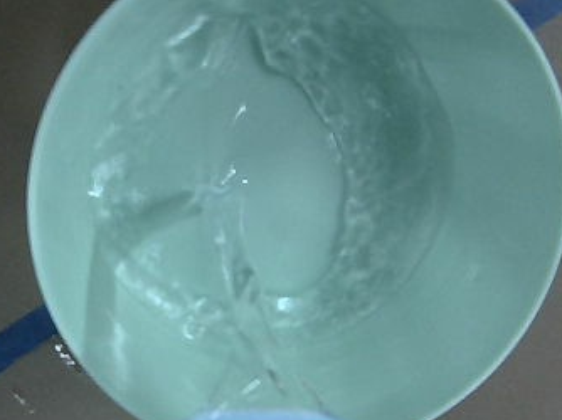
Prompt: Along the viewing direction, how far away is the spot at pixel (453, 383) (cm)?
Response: 18.9 centimeters

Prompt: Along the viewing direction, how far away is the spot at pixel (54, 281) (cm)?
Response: 16.3 centimeters

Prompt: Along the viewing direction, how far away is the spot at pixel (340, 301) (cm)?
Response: 21.6 centimeters

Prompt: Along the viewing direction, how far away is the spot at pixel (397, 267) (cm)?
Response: 21.5 centimeters

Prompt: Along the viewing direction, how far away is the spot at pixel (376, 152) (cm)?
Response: 21.1 centimeters

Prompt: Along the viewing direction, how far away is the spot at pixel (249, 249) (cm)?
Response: 21.0 centimeters

